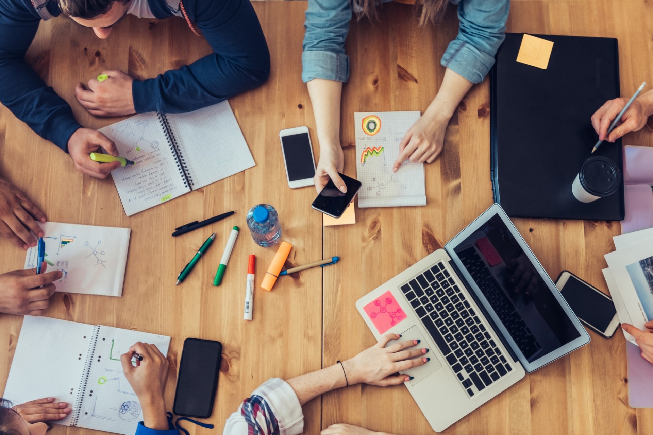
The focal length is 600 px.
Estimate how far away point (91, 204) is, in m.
1.295
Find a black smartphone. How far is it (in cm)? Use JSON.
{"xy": [197, 378], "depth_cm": 121.2}
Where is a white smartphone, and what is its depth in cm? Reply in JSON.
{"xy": [589, 304], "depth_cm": 122.9}
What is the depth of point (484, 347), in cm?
120.8
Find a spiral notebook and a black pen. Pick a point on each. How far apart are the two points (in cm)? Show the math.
Spiral notebook: at (176, 154), depth ≈ 130.9 cm
Black pen: at (200, 224), depth ≈ 126.9 cm
Offset in the image plane ≈ 16.3 cm
Depth offset = 130.9 - 126.9 = 4.0 cm
Straight-line distance = √(offset in the image plane² + depth offset²) = √(16.3² + 4.0²) = 16.8 cm
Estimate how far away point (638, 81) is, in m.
1.320
